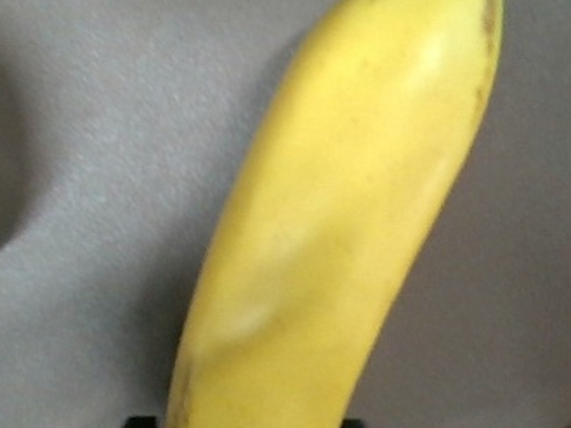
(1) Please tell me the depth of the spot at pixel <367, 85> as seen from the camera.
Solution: 11.0 cm.
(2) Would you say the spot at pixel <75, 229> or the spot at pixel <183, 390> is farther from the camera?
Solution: The spot at pixel <75, 229>.
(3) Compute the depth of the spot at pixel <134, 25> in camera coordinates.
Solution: 14.0 cm.
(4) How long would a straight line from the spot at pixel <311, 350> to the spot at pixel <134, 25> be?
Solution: 7.6 cm.
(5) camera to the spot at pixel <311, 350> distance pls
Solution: 12.0 cm.
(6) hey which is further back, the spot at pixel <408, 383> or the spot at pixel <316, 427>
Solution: The spot at pixel <408, 383>.
